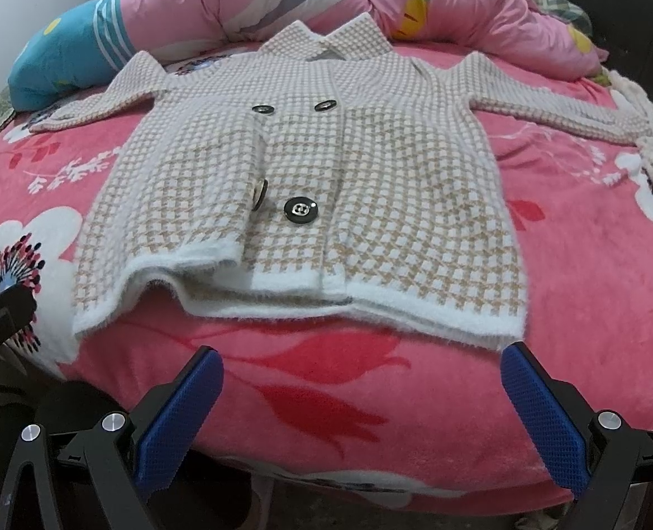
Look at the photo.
Prompt: In terms of distance to the camera, which is greater: the bed at [353, 390] or the checked jacket at [308, 200]?
Response: the checked jacket

Prompt: Depth to point [566, 144], please.
Response: 0.372 m

Prompt: In this picture, how far from the camera is point [182, 98]?
Response: 0.448 m

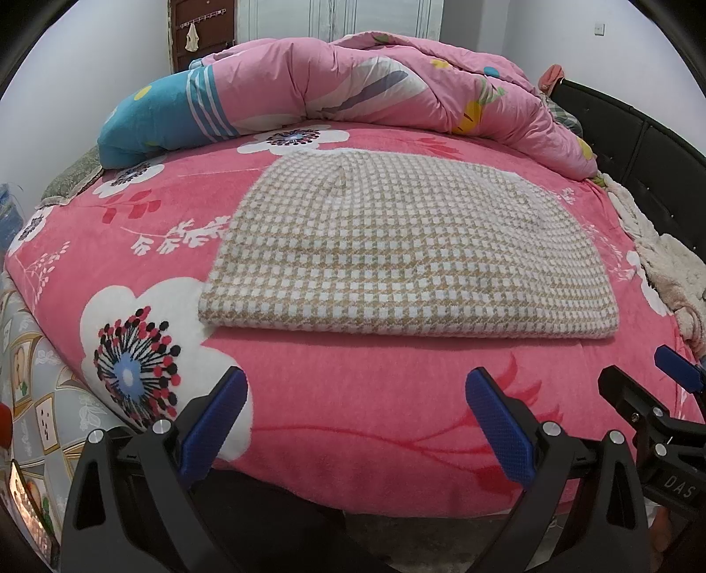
Prompt: In terms of distance to the camera, which is greater: point [493, 120] or the bed at [353, 397]?
Response: point [493, 120]

Prompt: Depth to point [292, 262], please.
Response: 0.231 m

Prompt: In this picture, how far from the camera is point [309, 456]?
Response: 0.166 m

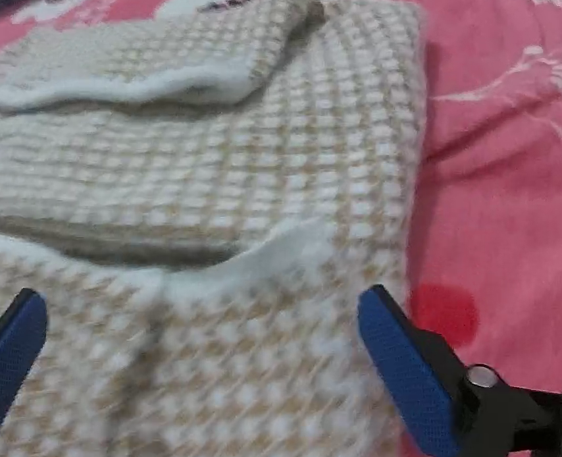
Prompt: In terms of distance to the camera, which is greater: the sweater at [195, 147] or point [324, 10]?
Response: point [324, 10]

Prompt: Depth to point [170, 161], please.
Response: 0.181 m

Prompt: In this picture, how far from the camera is point [206, 386]?
Response: 0.137 m

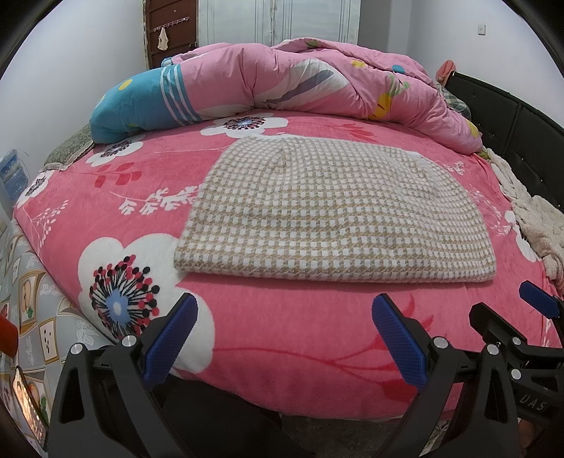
Prompt: Depth to the pink bed at [289, 331], please.
Response: 0.193 m

Prompt: In this picture, how far from the camera is point [327, 322]?
Response: 0.197 m

